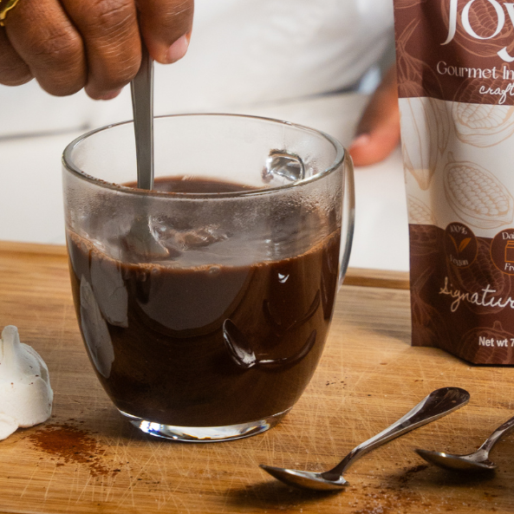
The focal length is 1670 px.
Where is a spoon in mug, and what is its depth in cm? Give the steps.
Location: (143, 161)
Edges: (143, 48), (145, 258)
Apparent span = √((145 − 143)² + (258 − 48)²) = 210 px
Real span ≈ 7.1 cm
Depth = focal length × real span / apparent span = 1670 × 7.1 / 210 = 56.5 cm
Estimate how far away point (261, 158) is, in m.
0.604
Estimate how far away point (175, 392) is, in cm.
56.5
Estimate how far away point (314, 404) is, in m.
0.611
